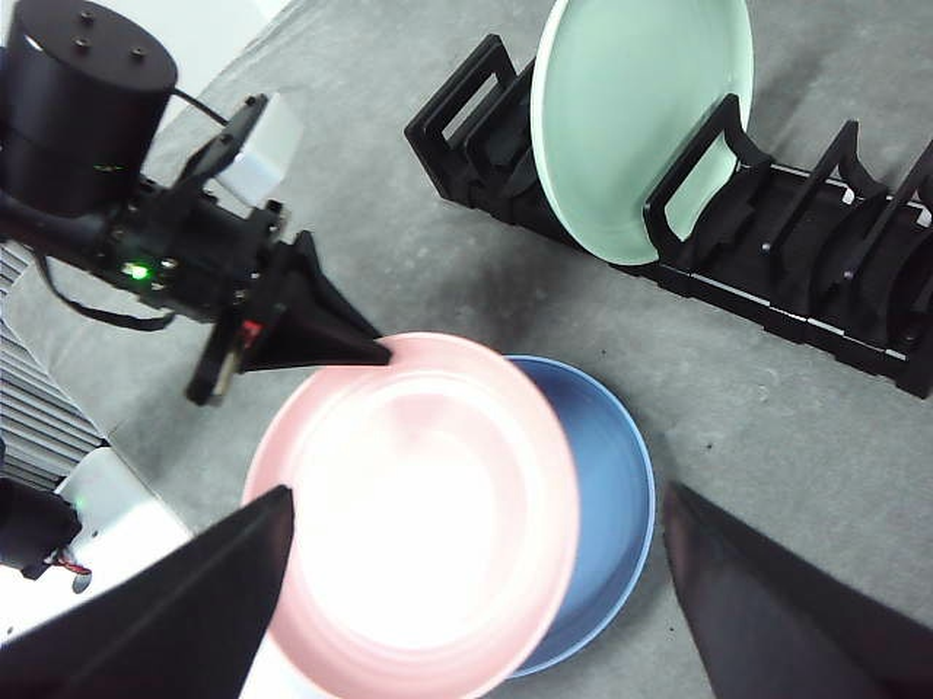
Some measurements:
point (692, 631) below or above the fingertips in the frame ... below
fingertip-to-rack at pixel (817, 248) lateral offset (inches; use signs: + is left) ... -8
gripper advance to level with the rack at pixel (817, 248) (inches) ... 12
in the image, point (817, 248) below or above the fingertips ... above
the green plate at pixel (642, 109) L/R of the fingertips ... right
